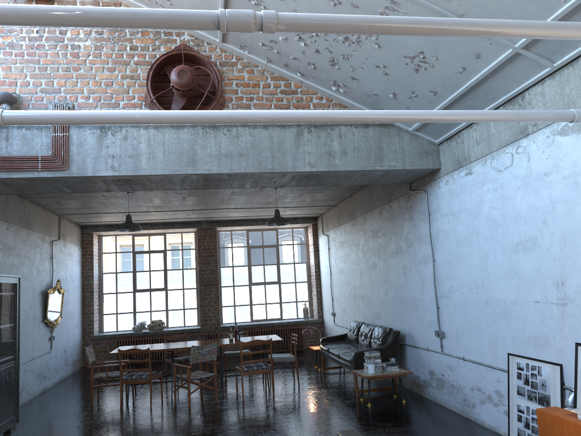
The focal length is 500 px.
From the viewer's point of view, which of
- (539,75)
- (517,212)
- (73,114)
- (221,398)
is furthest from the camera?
(221,398)

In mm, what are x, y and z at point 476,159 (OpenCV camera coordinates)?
(2323, -725, 6271)

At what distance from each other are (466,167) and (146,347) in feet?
21.7

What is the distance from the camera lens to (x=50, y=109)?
21.4 feet

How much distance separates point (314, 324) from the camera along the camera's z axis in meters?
15.0

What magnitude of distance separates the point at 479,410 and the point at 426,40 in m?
4.58

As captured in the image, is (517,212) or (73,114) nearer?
(73,114)

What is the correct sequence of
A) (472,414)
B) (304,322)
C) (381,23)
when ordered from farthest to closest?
(304,322), (472,414), (381,23)

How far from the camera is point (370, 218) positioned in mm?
10361

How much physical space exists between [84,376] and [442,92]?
35.0ft

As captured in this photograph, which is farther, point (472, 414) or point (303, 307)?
point (303, 307)

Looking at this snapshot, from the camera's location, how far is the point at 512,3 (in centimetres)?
425

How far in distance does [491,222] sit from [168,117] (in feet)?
13.7

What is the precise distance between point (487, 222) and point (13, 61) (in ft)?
20.9

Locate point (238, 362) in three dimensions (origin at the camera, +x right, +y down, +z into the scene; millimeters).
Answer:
(-1351, 3718, 12956)

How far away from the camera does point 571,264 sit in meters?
4.71

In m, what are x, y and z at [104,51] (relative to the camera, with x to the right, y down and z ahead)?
(-2.51, -2.23, 6.77)

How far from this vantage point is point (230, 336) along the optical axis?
971cm

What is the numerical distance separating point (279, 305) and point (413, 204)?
27.4 ft

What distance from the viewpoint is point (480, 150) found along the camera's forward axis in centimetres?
618

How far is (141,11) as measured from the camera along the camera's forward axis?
220cm

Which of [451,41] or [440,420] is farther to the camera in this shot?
[440,420]

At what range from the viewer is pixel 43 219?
10.9 meters
